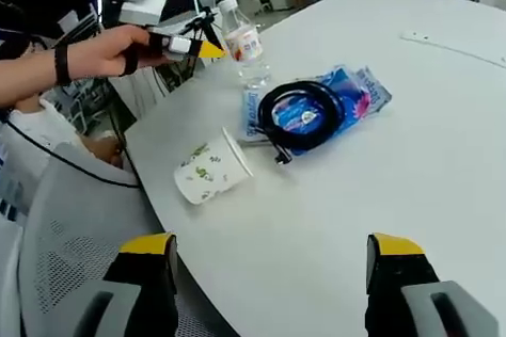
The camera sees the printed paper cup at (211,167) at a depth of 9 inches.
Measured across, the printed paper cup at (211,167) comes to 2 inches.
